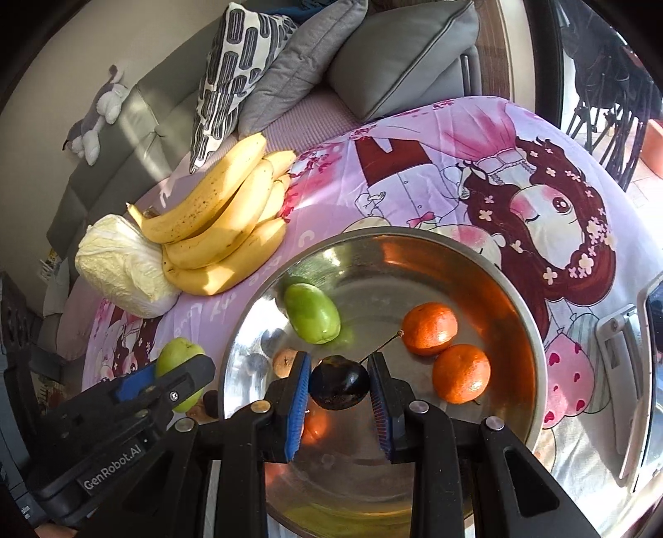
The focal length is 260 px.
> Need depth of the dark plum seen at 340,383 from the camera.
I'd estimate 105 millimetres.
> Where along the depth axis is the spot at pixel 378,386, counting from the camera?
About 91 millimetres.
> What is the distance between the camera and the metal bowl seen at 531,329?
The camera is 117 millimetres from the metal bowl seen at 531,329.
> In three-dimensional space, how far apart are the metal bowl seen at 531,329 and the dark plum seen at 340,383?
It comes to 116 millimetres.
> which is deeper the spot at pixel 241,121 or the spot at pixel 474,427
The spot at pixel 241,121 sits farther back.
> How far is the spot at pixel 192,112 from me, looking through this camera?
672 millimetres, roughly.
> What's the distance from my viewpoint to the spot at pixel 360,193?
Its depth is about 263 millimetres.
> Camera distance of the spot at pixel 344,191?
Around 275 millimetres.
